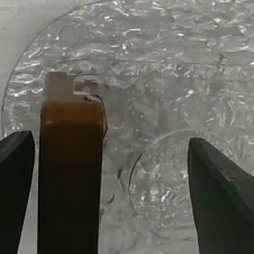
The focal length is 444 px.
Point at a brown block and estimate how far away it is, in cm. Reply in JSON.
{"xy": [70, 202], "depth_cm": 12.6}
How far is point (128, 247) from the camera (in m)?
0.230
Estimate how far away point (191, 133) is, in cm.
22.3
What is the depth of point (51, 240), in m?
0.128
